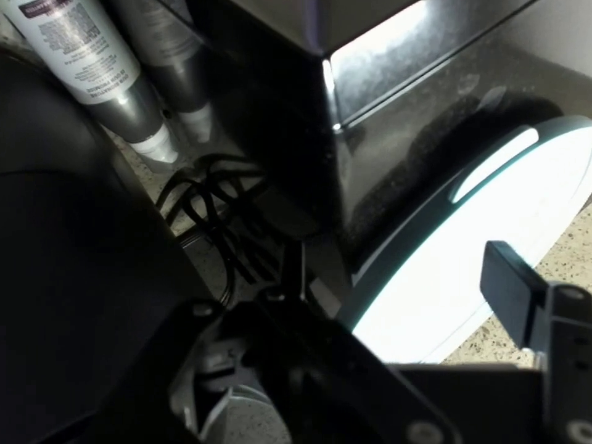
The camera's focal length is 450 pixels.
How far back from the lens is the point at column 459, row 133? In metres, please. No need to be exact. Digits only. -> 0.17
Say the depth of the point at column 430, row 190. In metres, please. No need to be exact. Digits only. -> 0.19
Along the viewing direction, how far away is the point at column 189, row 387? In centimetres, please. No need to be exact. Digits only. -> 9
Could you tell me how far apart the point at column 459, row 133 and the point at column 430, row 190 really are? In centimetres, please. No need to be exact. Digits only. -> 3
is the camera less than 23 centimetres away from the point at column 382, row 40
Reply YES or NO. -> YES
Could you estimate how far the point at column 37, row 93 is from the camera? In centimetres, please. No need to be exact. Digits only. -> 28
